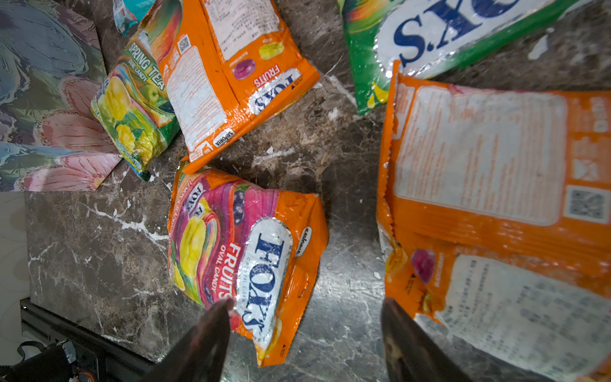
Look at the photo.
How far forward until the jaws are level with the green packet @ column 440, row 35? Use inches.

2.8

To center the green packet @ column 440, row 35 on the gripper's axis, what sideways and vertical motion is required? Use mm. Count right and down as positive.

(72, -105)

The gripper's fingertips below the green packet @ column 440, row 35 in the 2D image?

yes

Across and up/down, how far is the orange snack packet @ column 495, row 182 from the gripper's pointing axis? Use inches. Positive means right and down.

(3.3, -1.9)

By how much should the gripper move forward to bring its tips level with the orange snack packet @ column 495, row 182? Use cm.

2.1

